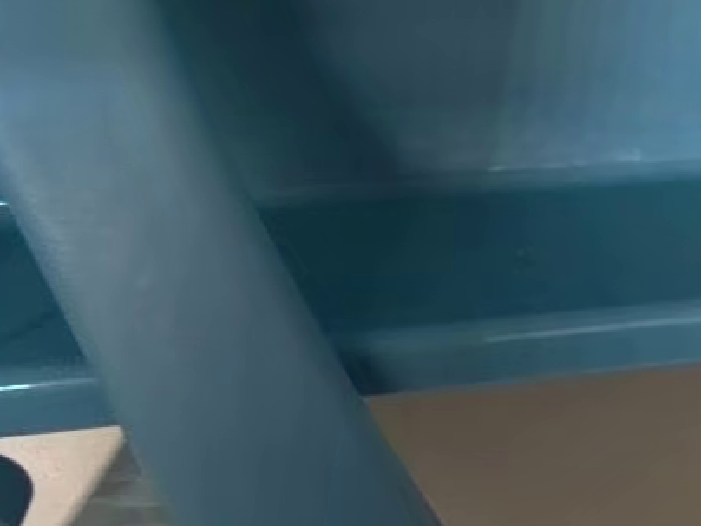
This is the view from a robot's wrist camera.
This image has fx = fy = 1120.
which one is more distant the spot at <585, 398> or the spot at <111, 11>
The spot at <585, 398>.

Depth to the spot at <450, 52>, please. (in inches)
4.3 inches.

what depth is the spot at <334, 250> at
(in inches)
4.1 inches.

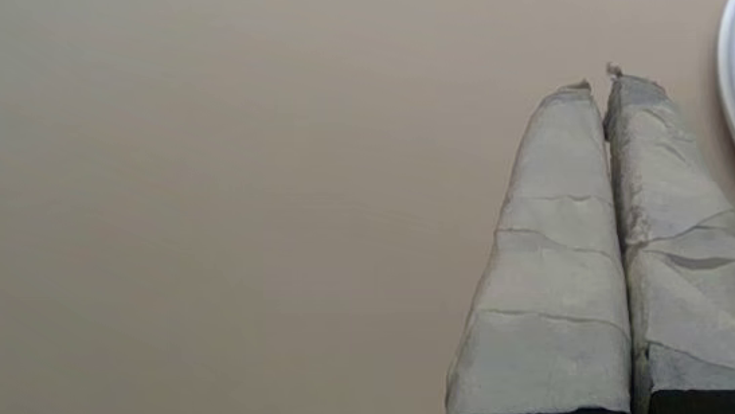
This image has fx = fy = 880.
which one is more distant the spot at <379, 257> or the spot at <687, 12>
The spot at <687, 12>.

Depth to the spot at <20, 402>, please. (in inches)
11.2 inches.

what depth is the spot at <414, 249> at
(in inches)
11.7 inches.

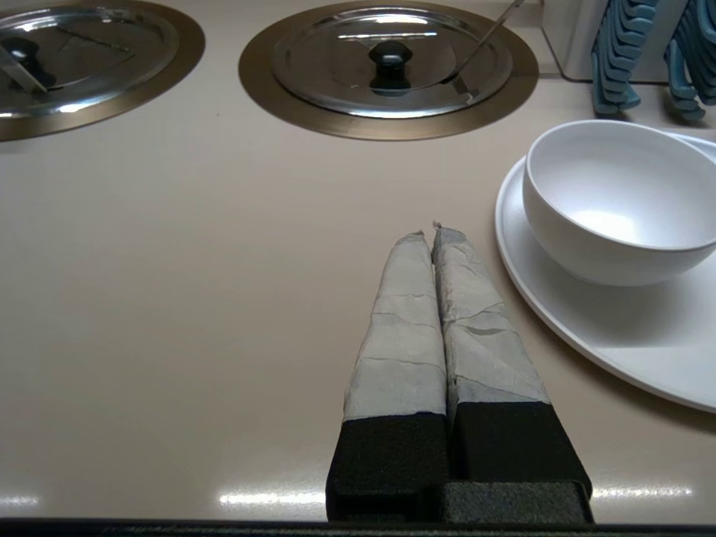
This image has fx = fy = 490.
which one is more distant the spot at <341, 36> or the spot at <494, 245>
The spot at <341, 36>.

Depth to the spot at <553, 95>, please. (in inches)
18.2 inches.

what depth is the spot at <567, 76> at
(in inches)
18.7 inches.

